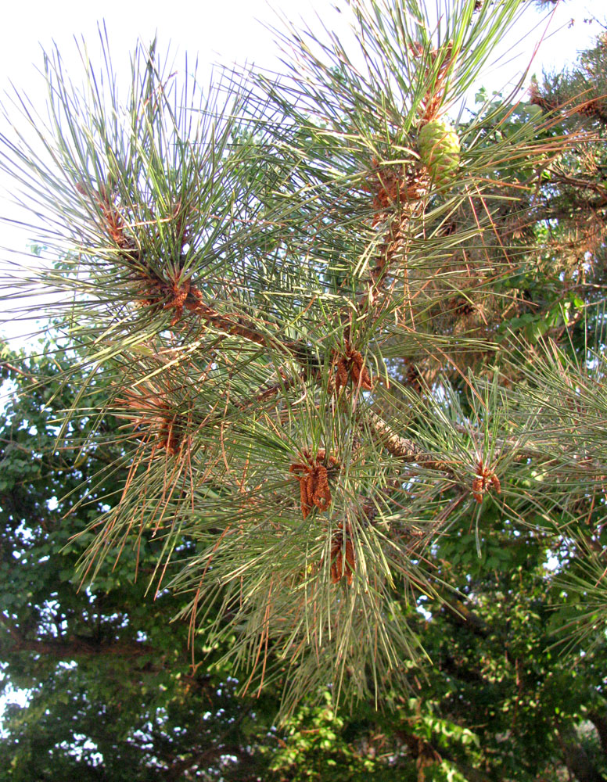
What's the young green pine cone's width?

32 mm

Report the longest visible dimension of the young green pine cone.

52 mm

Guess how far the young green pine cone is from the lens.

784 mm

